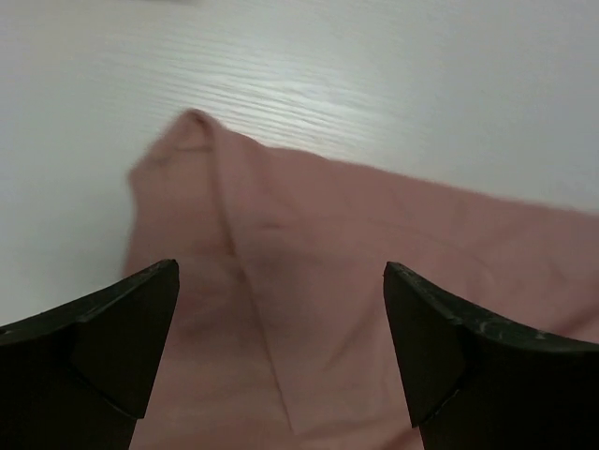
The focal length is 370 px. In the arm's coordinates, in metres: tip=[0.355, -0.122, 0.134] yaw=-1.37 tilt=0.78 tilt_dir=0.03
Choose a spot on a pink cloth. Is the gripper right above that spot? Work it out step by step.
Pink cloth: pixel (282, 236)
Where the gripper would land: (259, 231)
Gap right in the image ≈ 0.016 m
Gap up in the image ≈ -0.004 m
Image right, in the arm's axes = (cos(yaw), sin(yaw)) = (cos(-1.37), sin(-1.37)) = (0.199, -0.980)
Image up, in the arm's axes = (-sin(yaw), cos(yaw)) = (0.980, 0.199)
Move = gap right × image right + gap up × image up = 0.016 × (0.199, -0.980) + (-0.004) × (0.980, 0.199) = (-0.001, -0.016) m
New position = tip + move = (0.355, -0.122) + (-0.001, -0.016) = (0.354, -0.138) m
Distance to move = √((-0.001)² + (-0.016)²) = 0.016 m
Lined up (within 0.02 m)? 0.016 < 0.02, so yes
